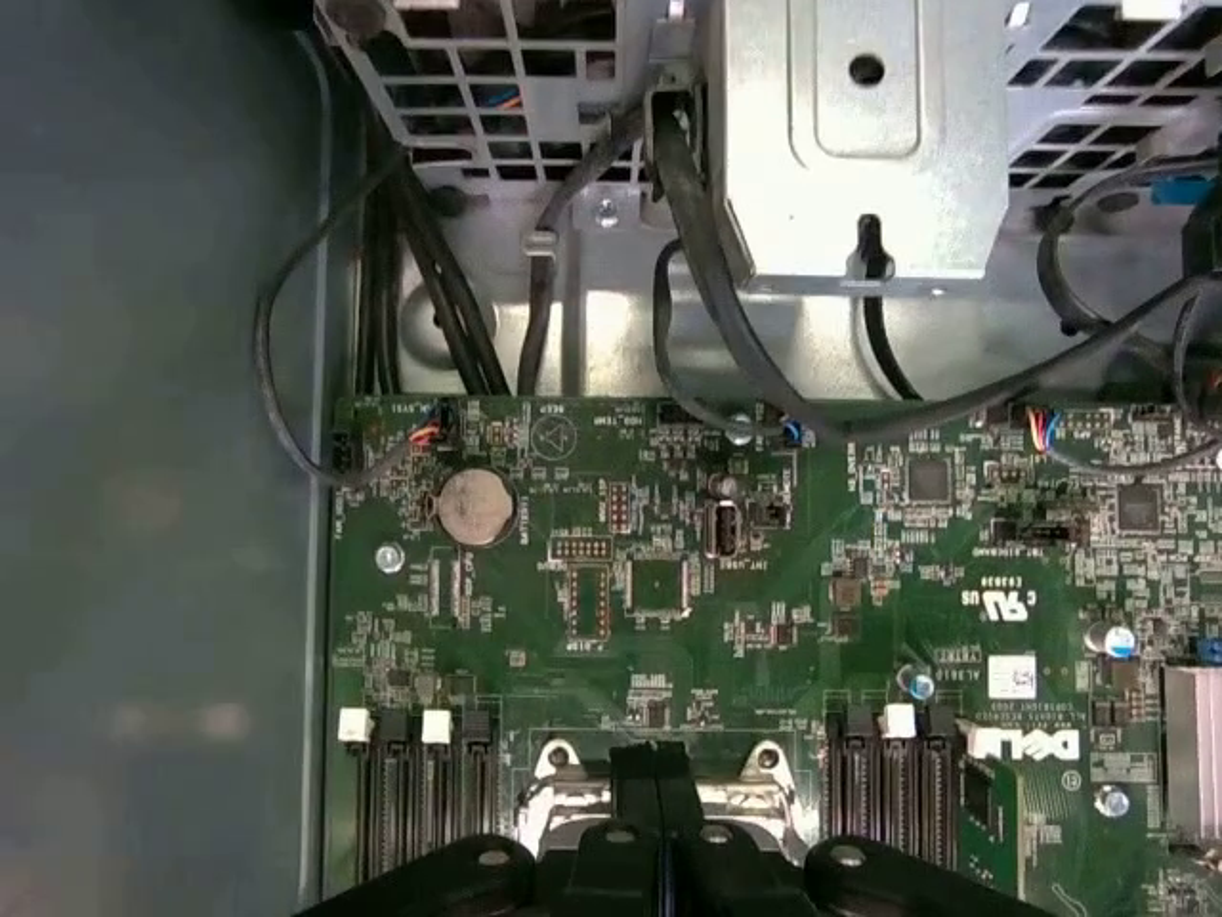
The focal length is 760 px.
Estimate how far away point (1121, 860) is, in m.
0.20
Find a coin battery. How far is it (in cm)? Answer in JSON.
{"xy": [476, 511], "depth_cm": 19.9}
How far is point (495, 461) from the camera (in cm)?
20.6
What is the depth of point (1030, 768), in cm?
20.2
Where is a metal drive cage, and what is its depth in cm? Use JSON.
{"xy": [869, 132], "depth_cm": 12.7}
